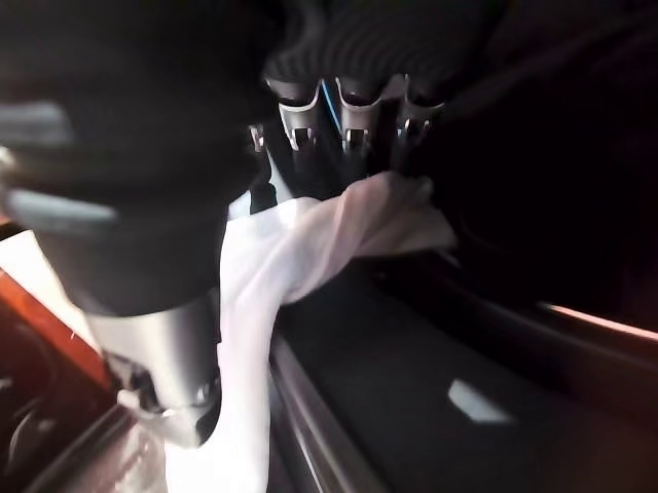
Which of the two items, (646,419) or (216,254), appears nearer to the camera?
(216,254)

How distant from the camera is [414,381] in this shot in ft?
0.368

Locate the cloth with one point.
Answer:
[298, 258]

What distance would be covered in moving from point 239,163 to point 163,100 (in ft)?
0.054

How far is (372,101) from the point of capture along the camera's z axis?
0.397 ft

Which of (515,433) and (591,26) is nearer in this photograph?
(515,433)

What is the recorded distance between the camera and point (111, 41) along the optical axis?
39mm

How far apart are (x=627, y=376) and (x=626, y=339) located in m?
0.011

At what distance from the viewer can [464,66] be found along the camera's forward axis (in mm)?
71

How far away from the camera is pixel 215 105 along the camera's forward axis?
0.051 metres

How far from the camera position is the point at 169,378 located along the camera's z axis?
7.1cm

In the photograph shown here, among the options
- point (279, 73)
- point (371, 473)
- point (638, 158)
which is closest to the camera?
point (279, 73)

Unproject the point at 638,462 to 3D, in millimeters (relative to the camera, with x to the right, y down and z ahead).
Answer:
(95, 59, 93)

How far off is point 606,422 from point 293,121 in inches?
5.76

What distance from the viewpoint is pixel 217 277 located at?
69 millimetres

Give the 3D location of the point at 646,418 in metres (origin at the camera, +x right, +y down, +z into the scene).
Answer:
(0.099, 0.047, 0.095)

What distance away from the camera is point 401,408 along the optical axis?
10.6cm

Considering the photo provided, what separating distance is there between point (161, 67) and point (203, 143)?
0.47 inches
